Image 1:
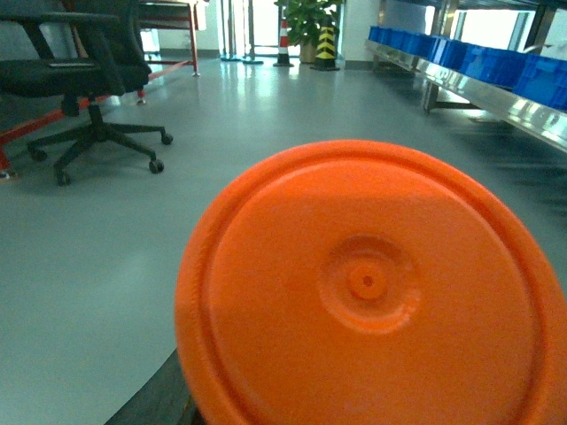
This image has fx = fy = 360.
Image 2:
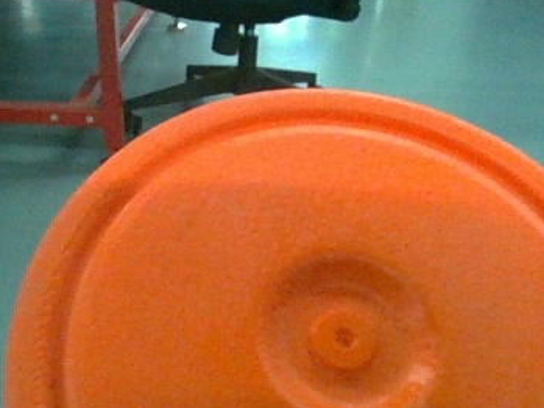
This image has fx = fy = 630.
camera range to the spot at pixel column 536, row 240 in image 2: 7 centimetres
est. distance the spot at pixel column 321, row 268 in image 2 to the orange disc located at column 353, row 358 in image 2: 1 centimetre
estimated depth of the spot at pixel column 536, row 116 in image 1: 124 centimetres
